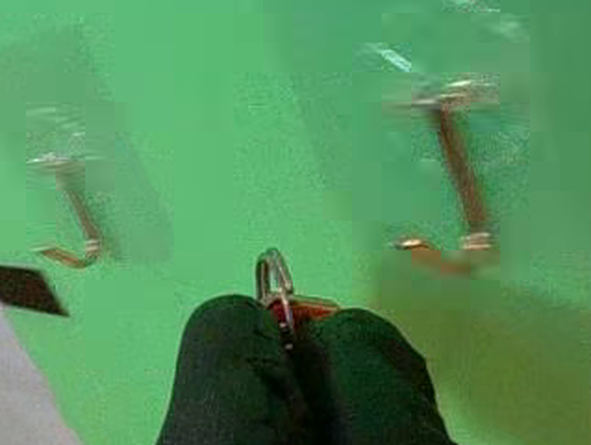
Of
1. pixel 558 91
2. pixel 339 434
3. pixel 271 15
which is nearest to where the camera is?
pixel 339 434

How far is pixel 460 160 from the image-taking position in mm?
119

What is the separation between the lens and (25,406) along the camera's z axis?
1.130 feet

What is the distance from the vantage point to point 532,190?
0.377 feet

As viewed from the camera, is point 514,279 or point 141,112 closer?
point 514,279

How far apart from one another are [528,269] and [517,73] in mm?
33

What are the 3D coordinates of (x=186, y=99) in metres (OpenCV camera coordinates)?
(-0.023, -0.025, 0.152)

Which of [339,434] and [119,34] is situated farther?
[119,34]

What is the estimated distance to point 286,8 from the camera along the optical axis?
0.413ft

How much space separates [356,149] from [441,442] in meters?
0.068

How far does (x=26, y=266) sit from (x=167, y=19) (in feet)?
0.441

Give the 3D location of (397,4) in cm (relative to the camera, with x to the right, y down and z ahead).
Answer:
(1.5, -3.2, 11.4)

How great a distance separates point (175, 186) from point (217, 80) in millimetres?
35

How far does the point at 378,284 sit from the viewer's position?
0.472ft

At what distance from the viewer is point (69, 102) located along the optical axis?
0.179 m

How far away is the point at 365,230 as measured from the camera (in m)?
0.139

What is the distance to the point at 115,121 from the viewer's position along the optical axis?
0.172m

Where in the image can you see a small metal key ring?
(275, 275)
